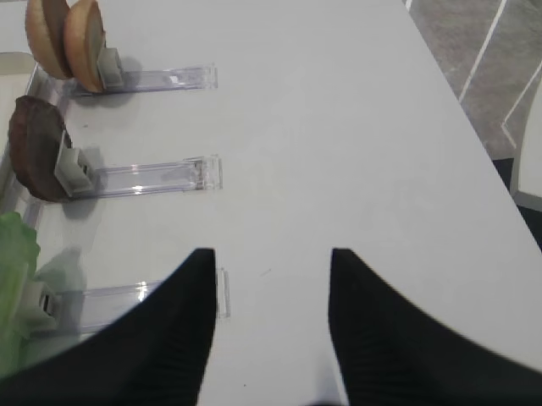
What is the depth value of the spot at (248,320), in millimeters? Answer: 322 mm
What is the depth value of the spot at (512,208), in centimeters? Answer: 38.6 cm
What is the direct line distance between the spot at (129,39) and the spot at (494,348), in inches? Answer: 20.8 in
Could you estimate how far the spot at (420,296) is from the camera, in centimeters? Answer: 33.5 cm
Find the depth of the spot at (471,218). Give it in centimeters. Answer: 37.9 cm
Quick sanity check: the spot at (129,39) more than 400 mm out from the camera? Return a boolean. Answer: true
